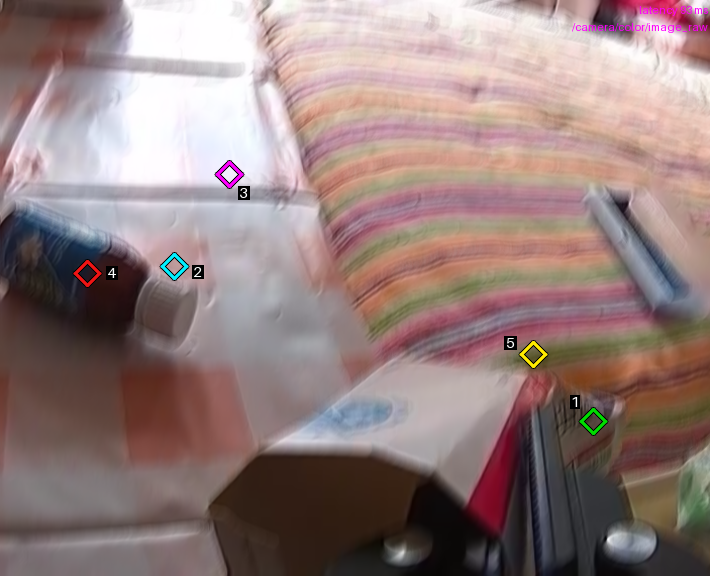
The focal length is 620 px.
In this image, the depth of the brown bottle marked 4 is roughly 10.8 inches.
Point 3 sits 17.5 inches from the camera.
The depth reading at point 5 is 13.8 inches.
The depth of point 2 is 13.7 inches.
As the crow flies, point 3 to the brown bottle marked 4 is 7.5 inches.
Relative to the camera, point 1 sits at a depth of 5.5 inches.
